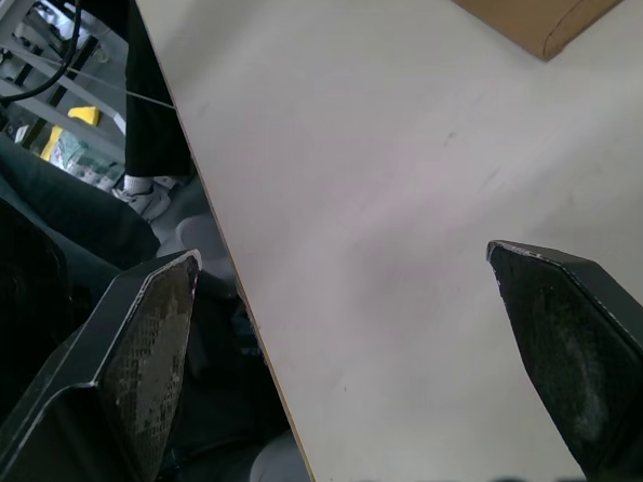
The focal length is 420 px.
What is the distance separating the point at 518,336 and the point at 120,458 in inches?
3.15

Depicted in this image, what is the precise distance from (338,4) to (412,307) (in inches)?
7.37

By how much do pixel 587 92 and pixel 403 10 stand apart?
0.350 ft

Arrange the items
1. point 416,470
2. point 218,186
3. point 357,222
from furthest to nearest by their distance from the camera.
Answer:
1. point 218,186
2. point 357,222
3. point 416,470

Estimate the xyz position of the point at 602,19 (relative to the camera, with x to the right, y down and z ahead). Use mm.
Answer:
(102, -80, 153)

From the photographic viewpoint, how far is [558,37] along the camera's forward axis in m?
0.157

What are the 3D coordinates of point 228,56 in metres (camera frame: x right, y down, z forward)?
(-0.065, -0.128, 0.290)

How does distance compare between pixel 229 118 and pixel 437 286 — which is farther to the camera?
pixel 229 118

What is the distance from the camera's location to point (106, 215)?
2.742 ft

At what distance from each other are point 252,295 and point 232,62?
174 mm

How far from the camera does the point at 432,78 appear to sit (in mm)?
185

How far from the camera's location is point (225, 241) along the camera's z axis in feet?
0.727

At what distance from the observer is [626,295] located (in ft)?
0.228

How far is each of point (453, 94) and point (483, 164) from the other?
0.039m

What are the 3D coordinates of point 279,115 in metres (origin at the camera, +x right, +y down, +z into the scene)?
(-0.024, -0.071, 0.236)

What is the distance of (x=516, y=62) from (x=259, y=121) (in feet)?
0.450

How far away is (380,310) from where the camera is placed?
15.9cm

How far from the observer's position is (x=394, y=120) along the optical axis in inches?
7.41

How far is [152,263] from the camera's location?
88 millimetres

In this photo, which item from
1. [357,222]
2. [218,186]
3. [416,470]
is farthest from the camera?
[218,186]

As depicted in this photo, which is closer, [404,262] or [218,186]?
[404,262]

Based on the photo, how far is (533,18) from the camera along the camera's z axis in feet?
0.546

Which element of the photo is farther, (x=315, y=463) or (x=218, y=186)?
(x=218, y=186)
